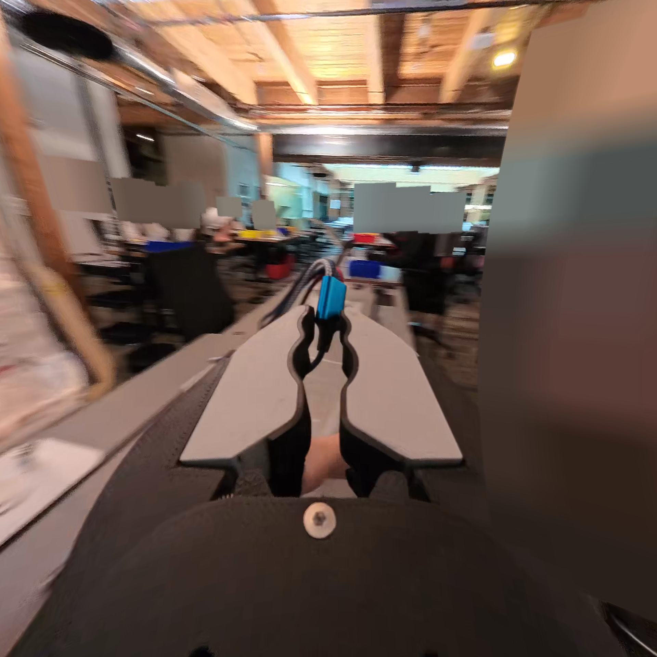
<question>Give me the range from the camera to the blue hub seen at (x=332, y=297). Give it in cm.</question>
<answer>about 12.9 centimetres</answer>
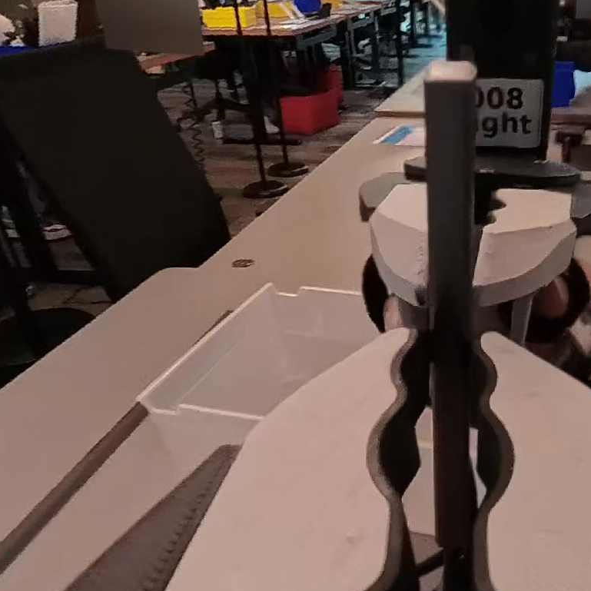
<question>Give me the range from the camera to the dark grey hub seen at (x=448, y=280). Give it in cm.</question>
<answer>about 12.5 centimetres</answer>
